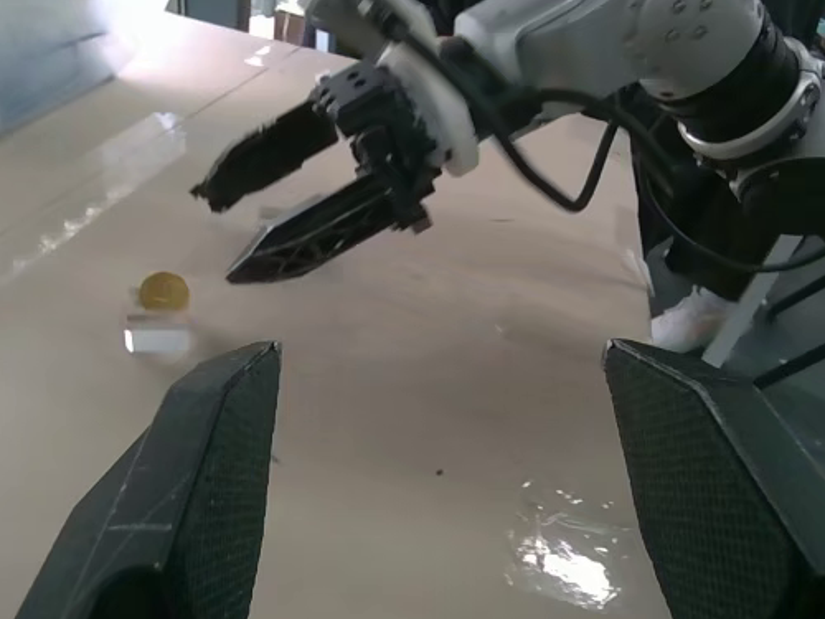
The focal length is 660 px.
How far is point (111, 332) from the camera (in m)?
0.310
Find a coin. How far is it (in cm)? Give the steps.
Location: (164, 291)
Endpoints: (139, 292), (188, 292)
Size in the image = 188 - 139 = 49 px
True size ≈ 2.2 cm
Depth = focal length · true size / size in the image = 660 · 2.2 / 49 = 29.6 cm
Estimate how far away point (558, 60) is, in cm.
26.9
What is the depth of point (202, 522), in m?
0.064
